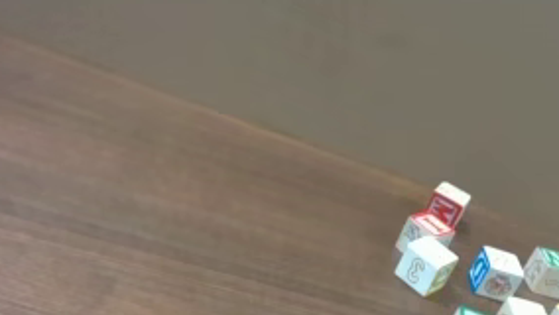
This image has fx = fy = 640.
point (292, 280) distance to camera	42.5 cm.
range to point (4, 266)	36.1 cm.
est. distance point (4, 280) to point (418, 239)	27.0 cm.
distance from camera to point (63, 67)	61.1 cm.
measured depth of point (538, 252)	51.5 cm.
depth of point (4, 280)	35.2 cm.
line length point (4, 266) to point (538, 252)	39.7 cm.
